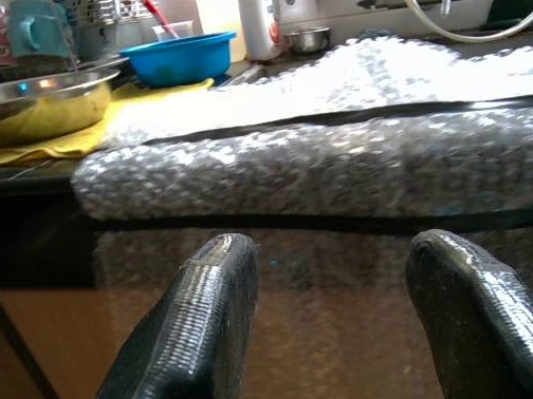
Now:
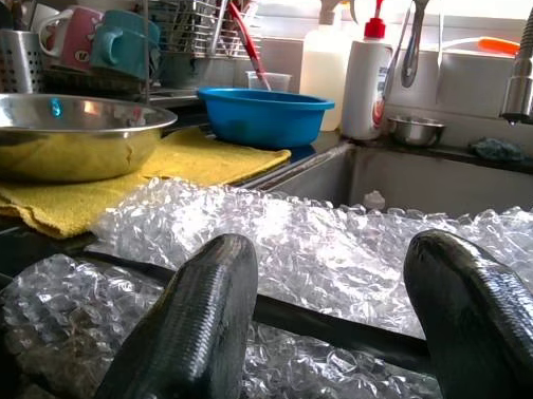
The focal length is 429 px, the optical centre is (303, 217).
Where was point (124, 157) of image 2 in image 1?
[92, 109]
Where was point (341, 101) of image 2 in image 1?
[241, 31]
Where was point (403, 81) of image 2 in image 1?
[287, 0]
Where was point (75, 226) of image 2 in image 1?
[89, 147]
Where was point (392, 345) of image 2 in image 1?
[290, 122]
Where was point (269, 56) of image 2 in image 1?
[168, 8]
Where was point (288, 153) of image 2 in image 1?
[211, 80]
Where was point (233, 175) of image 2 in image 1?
hidden
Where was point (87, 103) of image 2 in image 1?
[42, 81]
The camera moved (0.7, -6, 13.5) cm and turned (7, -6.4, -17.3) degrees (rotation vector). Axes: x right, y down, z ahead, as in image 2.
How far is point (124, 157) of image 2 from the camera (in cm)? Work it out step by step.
In image 1: (92, 109)
Lens distortion: small
With the camera's turn undone = (92, 109) rotated by (-7, 6.4, 17.3) degrees = (184, 120)
Disparity in x = 184 − 124 = 60 px
Pixels from centre = 184 − 303 = -119 px
Depth = (focal length × move right − pixels from centre × move ahead) / disparity = (429 × 0.7 − (-119) × 13.5) / 60 = (300.3 − (-1606.5)) / 60 = 1906.8 / 60 = 31.8 cm
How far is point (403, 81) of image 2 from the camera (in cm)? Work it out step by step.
In image 1: (287, 0)
Lens distortion: small
With the camera's turn undone = (287, 0) rotated by (-7, 6.4, 17.3) degrees = (389, 72)
Disparity in x = 389 − 403 = -14 px
Pixels from centre = 389 − 303 = 86 px
Depth = (focal length × move right − pixels from centre × move ahead) / disparity = (429 × 0.7 − 86 × 13.5) / (-14) = (300.3 − 1161) / (-14) = -860.7 / (-14) = 61.5 cm
